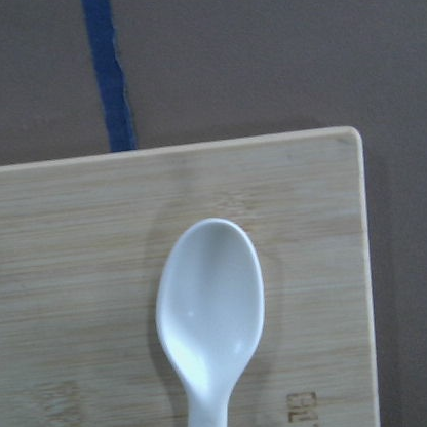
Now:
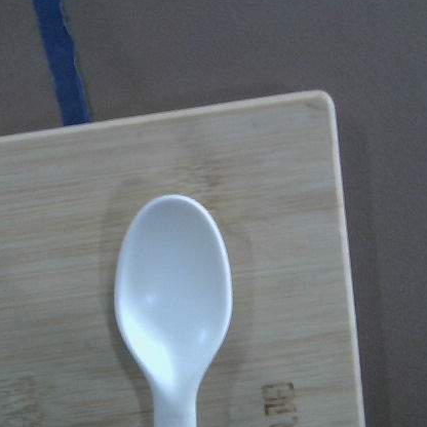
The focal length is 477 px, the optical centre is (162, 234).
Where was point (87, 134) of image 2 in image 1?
[136, 160]
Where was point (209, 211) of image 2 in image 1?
[247, 234]
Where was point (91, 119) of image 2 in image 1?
[137, 146]
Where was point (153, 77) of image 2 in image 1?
[194, 108]
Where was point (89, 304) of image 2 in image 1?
[131, 315]
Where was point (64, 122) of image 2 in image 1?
[112, 148]
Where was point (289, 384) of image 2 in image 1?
[312, 393]
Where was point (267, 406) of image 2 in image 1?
[291, 414]
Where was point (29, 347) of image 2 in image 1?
[74, 353]
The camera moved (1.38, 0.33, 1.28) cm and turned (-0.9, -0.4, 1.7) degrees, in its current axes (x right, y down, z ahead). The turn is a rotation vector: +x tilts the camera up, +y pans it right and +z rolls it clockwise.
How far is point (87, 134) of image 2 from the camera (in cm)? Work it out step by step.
In image 1: (136, 160)
Lens distortion: small
Without the rotation = (136, 160) rotated by (0.9, 0.4, -1.7) degrees = (137, 153)
Shift in x = 137 - 87 = 50 px
Pixels from centre = 137 - 162 = -25 px
Depth = (focal length * move right - pixels from centre * move ahead) / shift = (477 * 1.38 - (-25) * 1.28) / 50 = (658.26 - (-32)) / 50 = 690.26 / 50 = 13.8 cm
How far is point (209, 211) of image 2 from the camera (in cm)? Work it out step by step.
In image 1: (247, 234)
Lens distortion: small
Without the rotation = (247, 234) rotated by (0.9, 0.4, -1.7) degrees = (250, 224)
Shift in x = 250 - 209 = 41 px
Pixels from centre = 250 - 162 = 88 px
Depth = (focal length * move right - pixels from centre * move ahead) / shift = (477 * 1.38 - 88 * 1.28) / 41 = (658.26 - 112.64) / 41 = 545.62 / 41 = 13.3 cm
